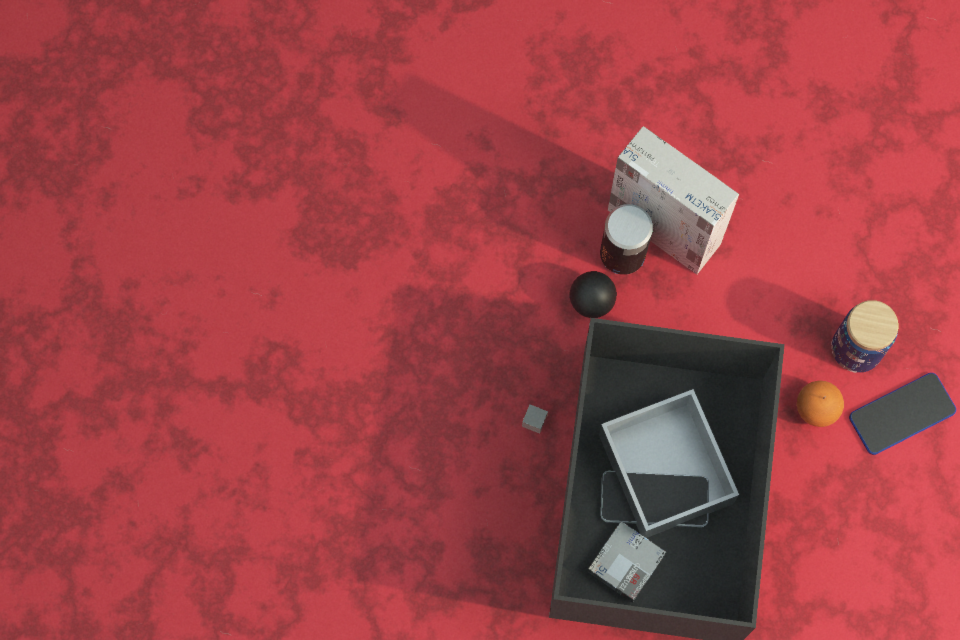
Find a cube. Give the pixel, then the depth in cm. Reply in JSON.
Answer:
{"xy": [534, 419], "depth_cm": 273.8}

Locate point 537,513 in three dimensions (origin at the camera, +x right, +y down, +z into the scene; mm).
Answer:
(80, 268, 2728)

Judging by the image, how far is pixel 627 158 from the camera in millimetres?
2652

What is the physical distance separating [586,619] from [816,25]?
95.9 cm

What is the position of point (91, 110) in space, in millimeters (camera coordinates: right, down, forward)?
(-571, -308, 2898)

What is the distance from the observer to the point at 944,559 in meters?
2.711

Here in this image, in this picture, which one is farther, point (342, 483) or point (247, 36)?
point (247, 36)

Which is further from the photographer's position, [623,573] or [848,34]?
[848,34]

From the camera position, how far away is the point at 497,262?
2.832 meters

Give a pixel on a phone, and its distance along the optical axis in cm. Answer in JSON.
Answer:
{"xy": [902, 413], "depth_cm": 276.1}

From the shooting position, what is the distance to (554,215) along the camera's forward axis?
9.360ft

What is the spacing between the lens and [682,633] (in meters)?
2.650

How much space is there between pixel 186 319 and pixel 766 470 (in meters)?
0.848

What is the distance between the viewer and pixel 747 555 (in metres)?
2.669

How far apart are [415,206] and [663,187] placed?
0.402 metres

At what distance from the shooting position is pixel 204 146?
2.883 metres

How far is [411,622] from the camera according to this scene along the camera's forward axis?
2.685 meters

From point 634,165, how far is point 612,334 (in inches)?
9.06
